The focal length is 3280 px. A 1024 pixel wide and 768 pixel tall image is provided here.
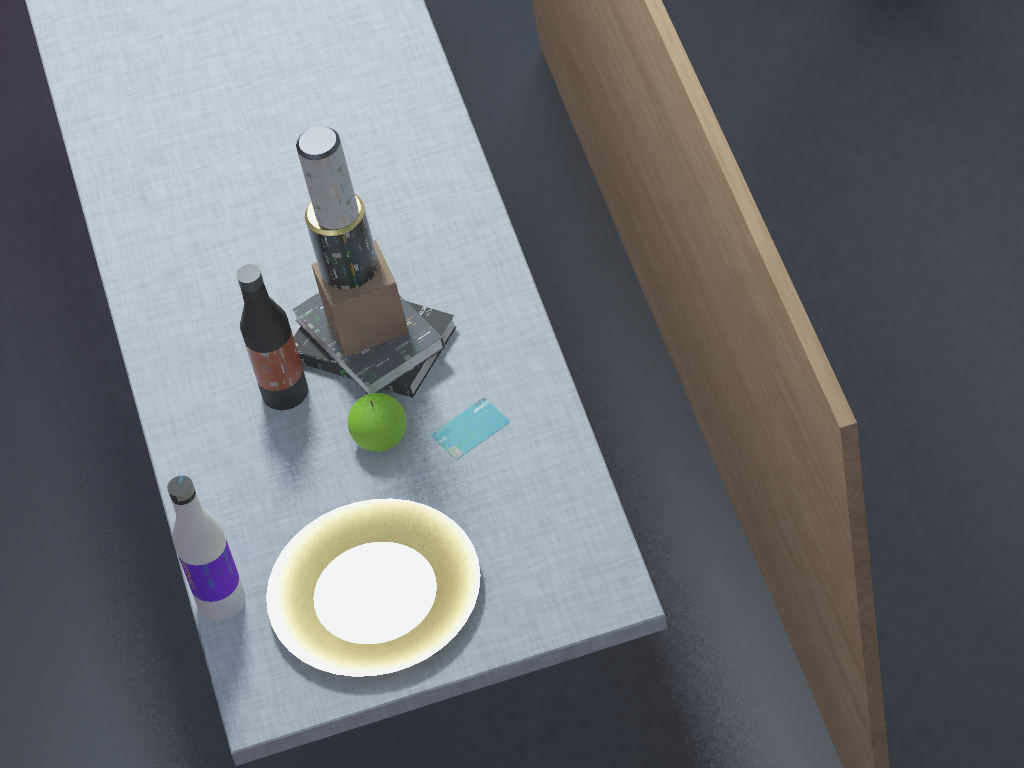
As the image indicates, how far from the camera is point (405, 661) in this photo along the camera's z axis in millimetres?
3851

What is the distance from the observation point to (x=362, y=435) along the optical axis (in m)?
4.033

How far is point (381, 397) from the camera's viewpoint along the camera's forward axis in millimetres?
4045

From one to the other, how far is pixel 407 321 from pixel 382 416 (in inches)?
6.54

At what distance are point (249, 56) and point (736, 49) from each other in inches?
44.51

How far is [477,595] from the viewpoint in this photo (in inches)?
153.32

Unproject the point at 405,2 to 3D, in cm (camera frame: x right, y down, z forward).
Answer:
(-14.8, -53.1, 456.8)

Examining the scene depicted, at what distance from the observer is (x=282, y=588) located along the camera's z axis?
3.945 meters

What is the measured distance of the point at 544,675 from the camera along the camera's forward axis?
4678 mm

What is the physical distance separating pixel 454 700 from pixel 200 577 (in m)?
0.874

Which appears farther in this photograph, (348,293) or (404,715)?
(404,715)

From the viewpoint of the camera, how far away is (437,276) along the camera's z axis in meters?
4.242

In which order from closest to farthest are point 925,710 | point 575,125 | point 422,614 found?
point 422,614, point 925,710, point 575,125

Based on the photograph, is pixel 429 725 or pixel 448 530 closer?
pixel 448 530

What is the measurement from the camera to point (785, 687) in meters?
4.609

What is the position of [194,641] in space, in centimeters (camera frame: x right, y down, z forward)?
(-46.4, 37.7, 480.1)

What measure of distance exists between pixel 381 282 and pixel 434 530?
0.321 metres
